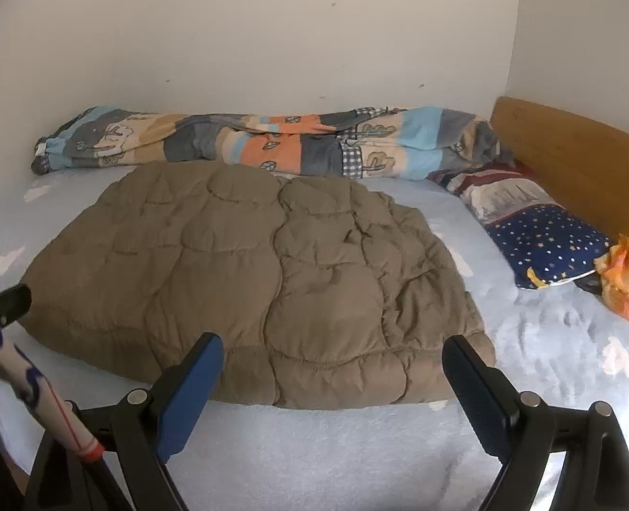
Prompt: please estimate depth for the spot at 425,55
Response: 101cm

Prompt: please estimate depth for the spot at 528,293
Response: 43cm

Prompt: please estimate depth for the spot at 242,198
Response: 34cm

